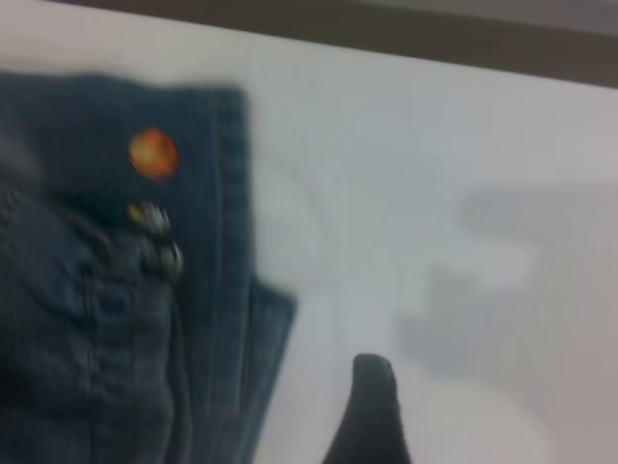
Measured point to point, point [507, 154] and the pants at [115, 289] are 25.1 centimetres apart.
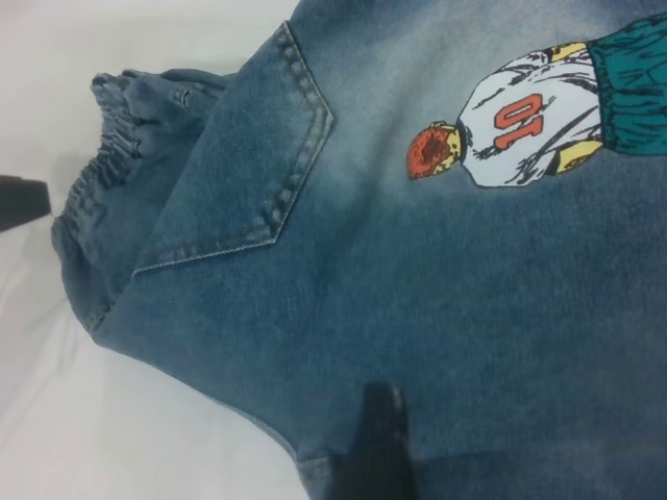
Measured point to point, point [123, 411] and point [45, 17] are 39.4 centimetres apart.
